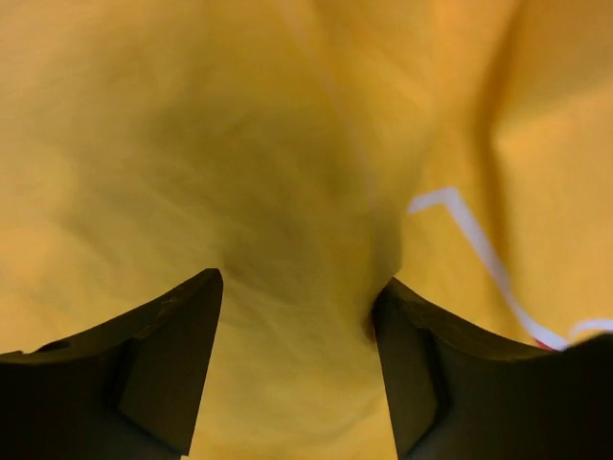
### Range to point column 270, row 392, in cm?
19.0 cm

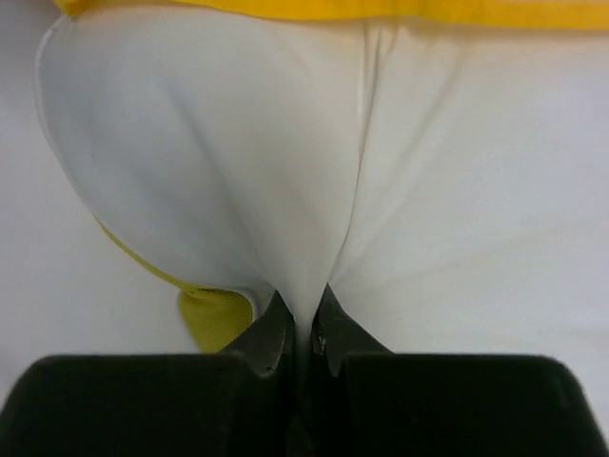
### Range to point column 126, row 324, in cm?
23.8 cm

